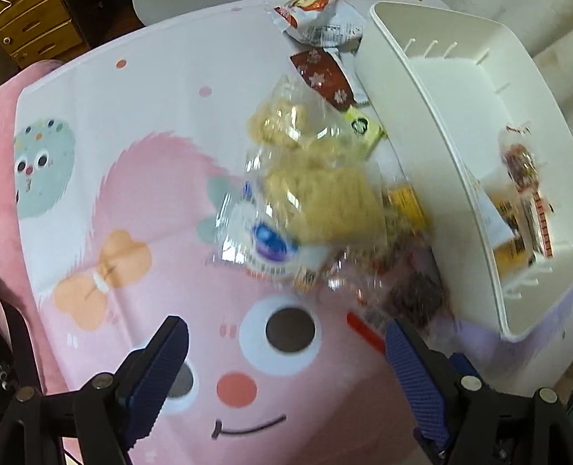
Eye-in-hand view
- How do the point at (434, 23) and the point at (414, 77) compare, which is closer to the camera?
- the point at (414, 77)
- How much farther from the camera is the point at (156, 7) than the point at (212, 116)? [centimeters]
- 24.4 cm
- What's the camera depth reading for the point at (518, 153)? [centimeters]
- 28.3 cm
